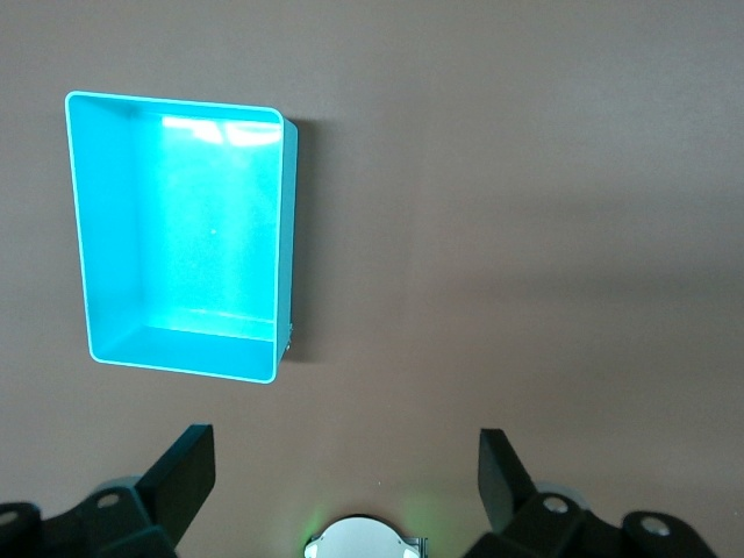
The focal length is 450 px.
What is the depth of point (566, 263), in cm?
59.0
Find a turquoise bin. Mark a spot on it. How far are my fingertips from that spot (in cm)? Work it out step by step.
Where the fingertips would meet: pixel (347, 454), depth ~ 16.4 cm
Turquoise bin: pixel (184, 183), depth ~ 59.9 cm
Forward = object depth - fingertip depth = 59.9 - 16.4 = 43.5 cm
Right of the fingertips ~ -24.5 cm
Down from the fingertips ~ -19.7 cm
Distance = sqrt(forward**2 + right**2 + down**2) = sqrt(43.5**2 + (-24.5)**2 + (-19.7)**2) = 53.7 cm
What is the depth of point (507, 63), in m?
0.530
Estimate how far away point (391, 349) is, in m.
0.642
